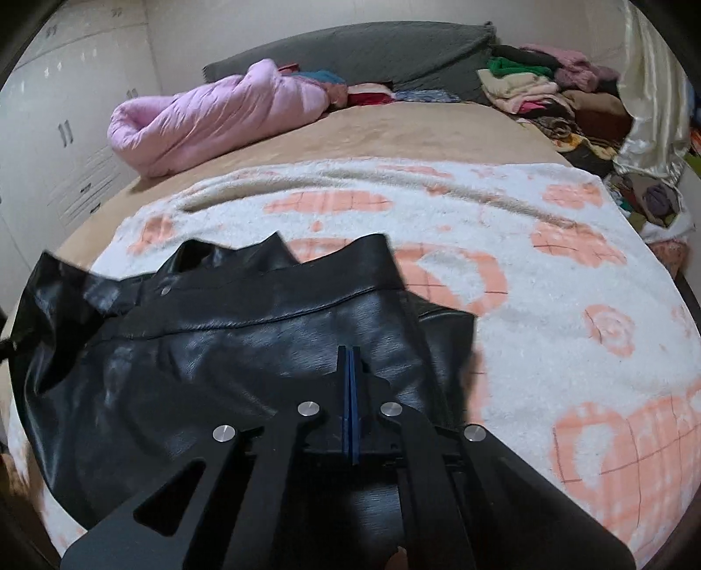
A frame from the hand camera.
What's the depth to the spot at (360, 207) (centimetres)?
About 33.3 centimeters.
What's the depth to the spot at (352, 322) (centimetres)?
About 14.3 centimeters.
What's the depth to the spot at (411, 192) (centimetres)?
About 35.0 centimeters.
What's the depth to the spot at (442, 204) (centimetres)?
About 31.6 centimeters.
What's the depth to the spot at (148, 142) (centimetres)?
About 65.1 centimeters.
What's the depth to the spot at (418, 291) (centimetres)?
About 21.7 centimeters.
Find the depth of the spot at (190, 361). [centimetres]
About 14.2 centimeters.
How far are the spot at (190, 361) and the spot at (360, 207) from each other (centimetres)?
About 26.8 centimeters.
